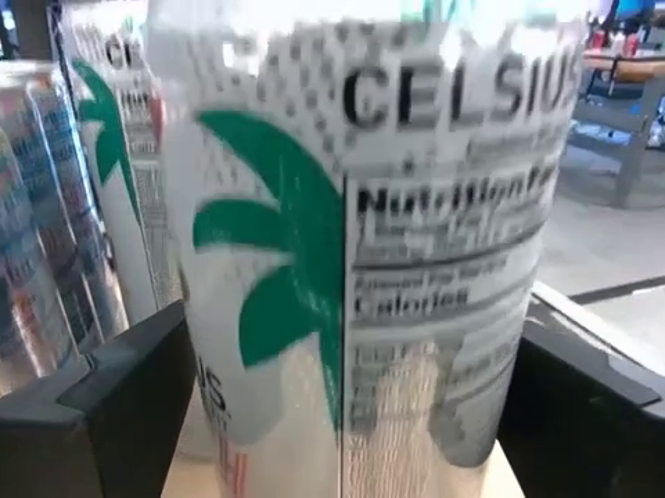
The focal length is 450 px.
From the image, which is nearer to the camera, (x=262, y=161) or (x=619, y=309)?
(x=262, y=161)

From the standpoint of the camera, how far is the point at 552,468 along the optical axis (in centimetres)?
7.8

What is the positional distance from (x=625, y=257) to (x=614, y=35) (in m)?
1.63

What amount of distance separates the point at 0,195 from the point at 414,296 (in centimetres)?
8.3

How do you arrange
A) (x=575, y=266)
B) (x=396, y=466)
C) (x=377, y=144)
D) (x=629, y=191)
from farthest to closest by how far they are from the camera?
(x=629, y=191), (x=575, y=266), (x=396, y=466), (x=377, y=144)

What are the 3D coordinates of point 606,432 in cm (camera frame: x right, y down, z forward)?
(3.9, 2.6, 6.7)

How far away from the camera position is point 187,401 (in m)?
0.09

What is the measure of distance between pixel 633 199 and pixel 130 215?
3413 mm

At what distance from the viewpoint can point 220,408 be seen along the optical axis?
70 millimetres

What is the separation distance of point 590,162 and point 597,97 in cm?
56.2

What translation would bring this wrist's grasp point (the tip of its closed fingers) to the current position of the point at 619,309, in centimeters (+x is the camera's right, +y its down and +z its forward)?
(117.9, 23.1, 182.3)

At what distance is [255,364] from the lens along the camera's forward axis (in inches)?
2.41

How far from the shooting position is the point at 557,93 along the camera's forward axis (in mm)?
49

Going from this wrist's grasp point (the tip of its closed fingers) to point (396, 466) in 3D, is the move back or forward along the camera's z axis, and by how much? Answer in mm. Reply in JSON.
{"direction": "back", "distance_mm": 41}

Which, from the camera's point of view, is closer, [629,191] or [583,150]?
[629,191]

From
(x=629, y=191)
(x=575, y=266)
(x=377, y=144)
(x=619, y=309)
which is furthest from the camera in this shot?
(x=629, y=191)

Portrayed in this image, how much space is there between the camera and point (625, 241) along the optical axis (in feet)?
8.04

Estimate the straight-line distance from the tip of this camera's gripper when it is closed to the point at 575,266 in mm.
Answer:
2416

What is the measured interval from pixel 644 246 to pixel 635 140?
0.69 metres

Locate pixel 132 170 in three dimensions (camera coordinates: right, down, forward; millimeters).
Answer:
(-50, -20, 109)

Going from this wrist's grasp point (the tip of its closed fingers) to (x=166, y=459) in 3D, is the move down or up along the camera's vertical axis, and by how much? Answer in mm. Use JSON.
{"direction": "down", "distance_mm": 23}

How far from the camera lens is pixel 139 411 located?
7.1 centimetres

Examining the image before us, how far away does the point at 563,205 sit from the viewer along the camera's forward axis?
9.380ft

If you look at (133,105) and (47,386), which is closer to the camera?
(47,386)

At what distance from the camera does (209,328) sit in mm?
63

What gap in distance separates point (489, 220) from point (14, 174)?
94 millimetres

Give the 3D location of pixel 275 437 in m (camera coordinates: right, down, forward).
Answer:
(-0.009, 0.028, 0.067)
